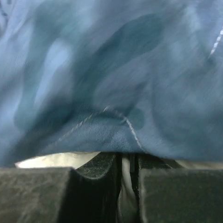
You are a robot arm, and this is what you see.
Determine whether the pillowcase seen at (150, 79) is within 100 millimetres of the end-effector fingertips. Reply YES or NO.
YES

